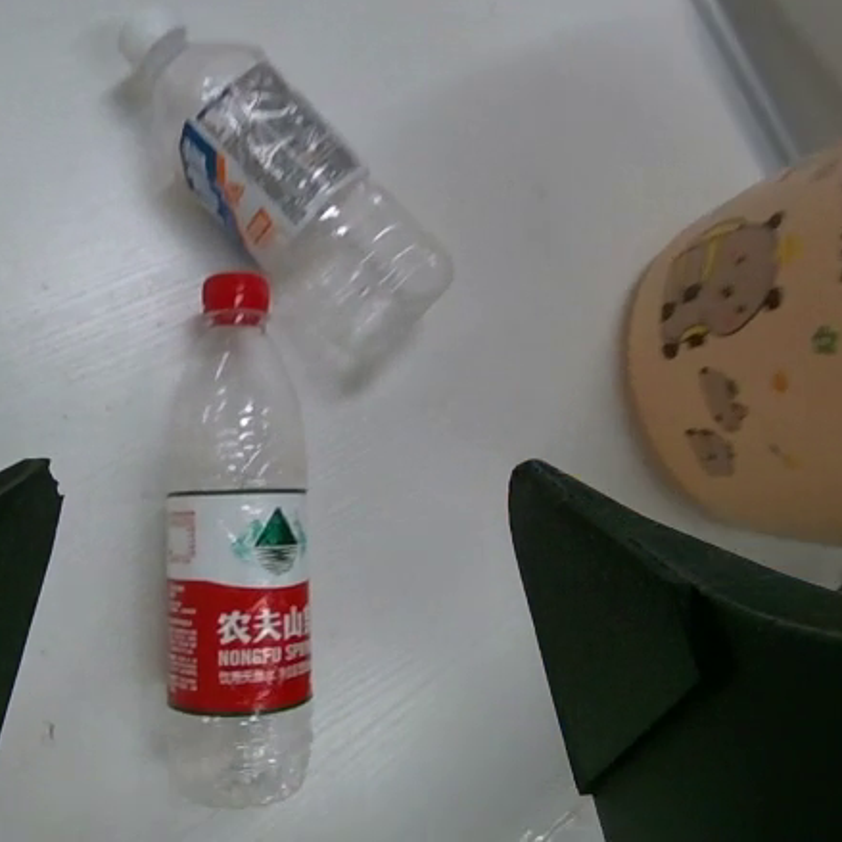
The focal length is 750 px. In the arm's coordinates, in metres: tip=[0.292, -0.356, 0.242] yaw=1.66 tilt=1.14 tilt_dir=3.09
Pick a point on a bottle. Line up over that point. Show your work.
Bottle: at (238, 545)
Where the gripper would land: (171, 525)
Offset right in the image ≈ 0.025 m
Offset up in the image ≈ -0.008 m
Image right, in the arm's axes = (cos(yaw), sin(yaw)) = (cos(1.66), sin(1.66)) = (-0.089, 0.996)
Image up, in the arm's axes = (-sin(yaw), cos(yaw)) = (-0.996, -0.089)
Move = offset right × image right + offset up × image up = 0.025 × (-0.089, 0.996) + (-0.008) × (-0.996, -0.089) = (0.006, 0.026) m
New position = tip + move = (0.292, -0.356) + (0.006, 0.026) = (0.298, -0.330) m
Distance to move = √(0.006² + 0.026²) = 0.027 m
Lined up to begin with (within 0.02 m)? 0.027 ≥ 0.02, so no
